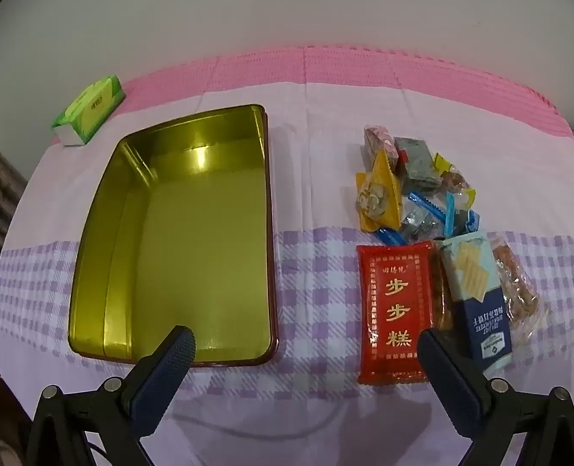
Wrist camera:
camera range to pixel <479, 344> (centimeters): 13.9
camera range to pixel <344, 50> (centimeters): 38.3
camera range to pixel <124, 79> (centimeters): 42.8
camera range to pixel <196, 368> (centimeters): 17.6
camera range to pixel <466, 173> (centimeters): 24.4
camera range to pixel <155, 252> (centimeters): 22.7
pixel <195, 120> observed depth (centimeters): 25.0
